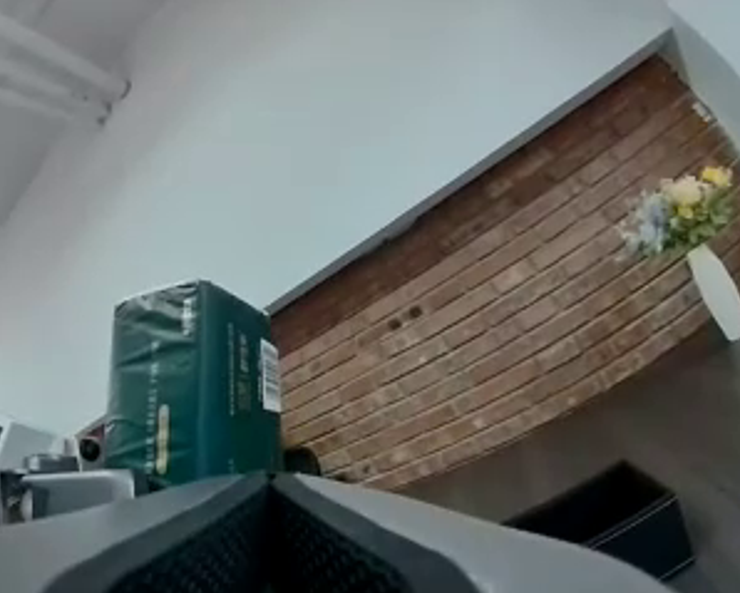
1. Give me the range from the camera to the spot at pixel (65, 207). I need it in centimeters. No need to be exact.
145
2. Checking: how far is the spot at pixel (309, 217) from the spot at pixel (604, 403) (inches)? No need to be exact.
36
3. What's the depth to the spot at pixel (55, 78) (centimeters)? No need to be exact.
115
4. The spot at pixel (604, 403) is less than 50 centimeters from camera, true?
nope
